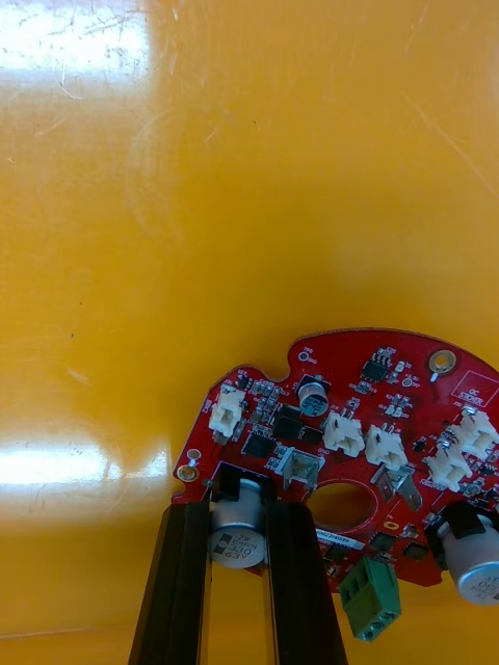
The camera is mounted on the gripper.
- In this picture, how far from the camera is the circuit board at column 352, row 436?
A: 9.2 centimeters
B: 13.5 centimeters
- A: 9.2 centimeters
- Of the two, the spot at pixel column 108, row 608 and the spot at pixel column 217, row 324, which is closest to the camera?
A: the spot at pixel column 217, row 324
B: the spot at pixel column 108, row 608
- A: the spot at pixel column 217, row 324
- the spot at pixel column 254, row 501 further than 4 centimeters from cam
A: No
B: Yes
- B: Yes
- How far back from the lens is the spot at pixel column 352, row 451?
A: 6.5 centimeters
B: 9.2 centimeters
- B: 9.2 centimeters
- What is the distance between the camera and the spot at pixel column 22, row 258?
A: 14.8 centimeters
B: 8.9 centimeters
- B: 8.9 centimeters
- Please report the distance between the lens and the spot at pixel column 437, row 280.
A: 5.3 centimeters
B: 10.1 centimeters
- B: 10.1 centimeters
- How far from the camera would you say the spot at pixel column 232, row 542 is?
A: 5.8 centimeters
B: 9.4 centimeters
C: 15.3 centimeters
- B: 9.4 centimeters
